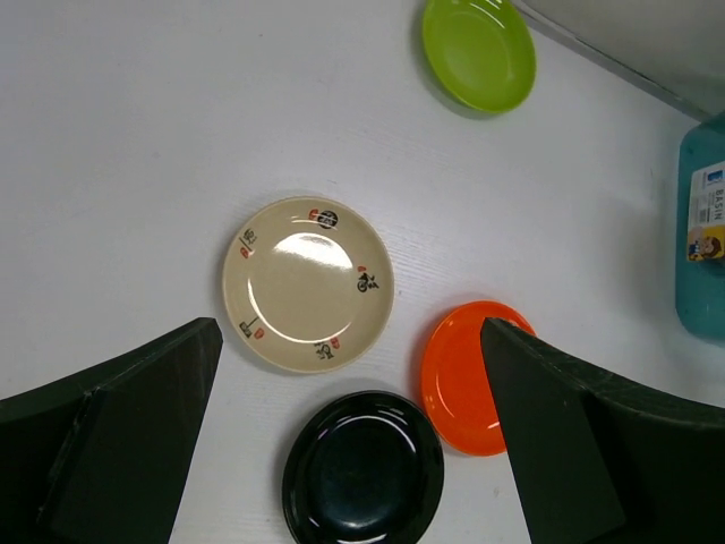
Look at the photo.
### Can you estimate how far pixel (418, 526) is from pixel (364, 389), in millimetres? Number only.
129

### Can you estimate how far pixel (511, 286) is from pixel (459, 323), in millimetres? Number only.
86

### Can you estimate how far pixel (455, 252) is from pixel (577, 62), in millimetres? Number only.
322

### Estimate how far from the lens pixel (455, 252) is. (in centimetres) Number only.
45.5

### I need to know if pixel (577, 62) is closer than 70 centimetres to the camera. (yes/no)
Yes

